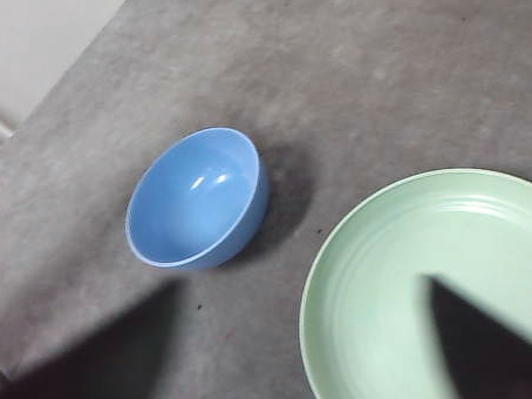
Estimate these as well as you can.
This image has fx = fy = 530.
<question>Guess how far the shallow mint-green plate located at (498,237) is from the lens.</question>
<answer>36.2 cm</answer>
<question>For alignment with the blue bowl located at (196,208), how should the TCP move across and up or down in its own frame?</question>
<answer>10.1 cm to the left, 15.0 cm down</answer>
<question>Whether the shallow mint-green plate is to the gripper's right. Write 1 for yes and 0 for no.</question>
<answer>1</answer>
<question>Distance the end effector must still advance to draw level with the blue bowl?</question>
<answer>35.3 cm</answer>
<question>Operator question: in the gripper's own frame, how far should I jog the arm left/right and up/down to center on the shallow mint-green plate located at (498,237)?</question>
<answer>13.5 cm to the right, 10.5 cm down</answer>
